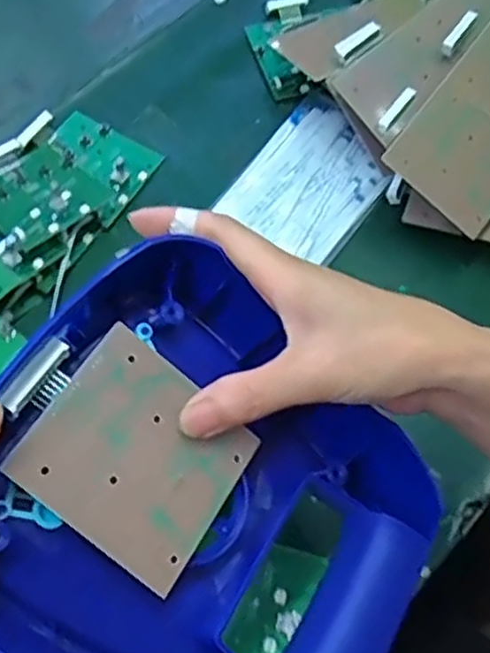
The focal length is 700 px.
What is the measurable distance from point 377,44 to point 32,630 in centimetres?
43.0

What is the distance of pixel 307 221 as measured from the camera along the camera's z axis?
1.611ft

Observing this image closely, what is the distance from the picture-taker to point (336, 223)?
0.49 m

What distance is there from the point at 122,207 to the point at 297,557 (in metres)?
0.26

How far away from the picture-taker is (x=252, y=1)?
0.60m

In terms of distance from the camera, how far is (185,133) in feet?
1.74

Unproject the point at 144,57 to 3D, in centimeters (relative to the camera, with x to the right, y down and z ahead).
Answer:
(-8.1, -21.5, 55.6)

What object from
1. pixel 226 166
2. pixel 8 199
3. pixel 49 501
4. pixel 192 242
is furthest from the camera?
pixel 226 166

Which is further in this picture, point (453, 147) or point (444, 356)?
point (453, 147)

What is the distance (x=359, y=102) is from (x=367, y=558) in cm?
31.8

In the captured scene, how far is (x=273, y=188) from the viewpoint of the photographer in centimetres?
50.3

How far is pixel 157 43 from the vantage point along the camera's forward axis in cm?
56.5

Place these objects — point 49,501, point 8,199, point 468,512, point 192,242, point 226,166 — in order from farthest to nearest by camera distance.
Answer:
point 226,166 → point 8,199 → point 468,512 → point 192,242 → point 49,501

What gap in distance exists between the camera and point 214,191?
50.8 centimetres

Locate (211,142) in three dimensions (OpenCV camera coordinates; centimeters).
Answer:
(-2.5, -13.9, 52.9)

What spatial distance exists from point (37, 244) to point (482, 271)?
29.7 cm

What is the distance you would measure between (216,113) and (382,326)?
1.059ft

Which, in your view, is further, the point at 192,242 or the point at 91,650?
the point at 192,242

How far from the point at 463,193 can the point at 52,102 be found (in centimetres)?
30.4

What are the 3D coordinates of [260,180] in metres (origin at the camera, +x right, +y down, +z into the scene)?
(0.011, -0.106, 0.511)

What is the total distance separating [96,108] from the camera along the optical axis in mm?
529

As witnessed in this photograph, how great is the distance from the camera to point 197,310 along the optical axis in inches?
12.61

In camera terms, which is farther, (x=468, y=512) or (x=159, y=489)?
(x=468, y=512)
